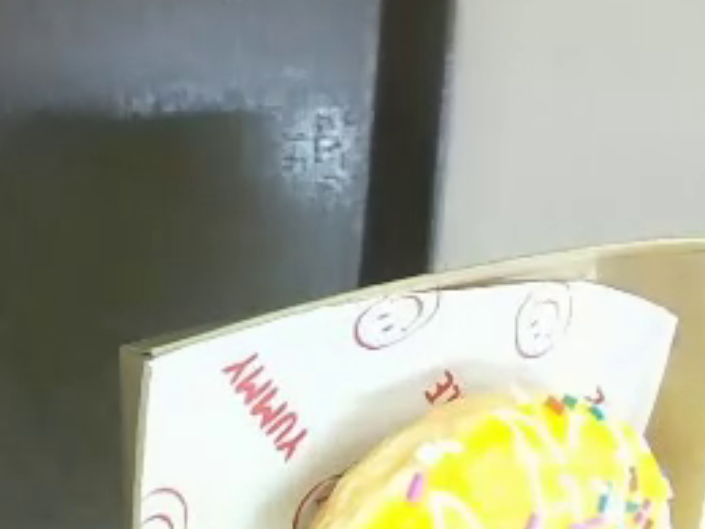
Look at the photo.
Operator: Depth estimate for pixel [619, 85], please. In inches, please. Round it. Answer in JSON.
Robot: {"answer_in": 15}
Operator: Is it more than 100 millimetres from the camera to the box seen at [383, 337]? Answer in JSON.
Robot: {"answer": true}
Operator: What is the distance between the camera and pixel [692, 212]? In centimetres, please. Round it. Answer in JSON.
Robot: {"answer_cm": 40}
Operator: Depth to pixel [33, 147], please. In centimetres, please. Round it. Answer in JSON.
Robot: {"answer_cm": 31}
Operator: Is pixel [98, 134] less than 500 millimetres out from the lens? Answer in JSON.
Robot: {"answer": true}
